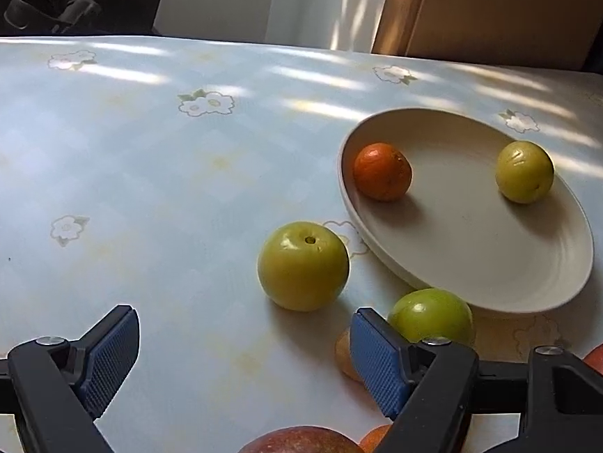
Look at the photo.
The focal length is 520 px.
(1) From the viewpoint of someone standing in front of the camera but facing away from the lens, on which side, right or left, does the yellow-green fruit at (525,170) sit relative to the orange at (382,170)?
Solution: Right
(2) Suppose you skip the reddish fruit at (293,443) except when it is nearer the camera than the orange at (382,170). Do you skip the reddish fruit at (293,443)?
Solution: No
